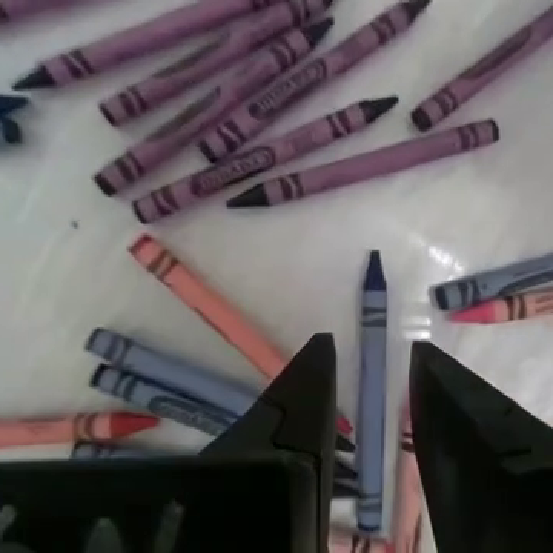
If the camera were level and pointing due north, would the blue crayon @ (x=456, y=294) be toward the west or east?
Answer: East
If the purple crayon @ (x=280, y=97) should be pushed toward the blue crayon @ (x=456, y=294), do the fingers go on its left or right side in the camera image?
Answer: Left
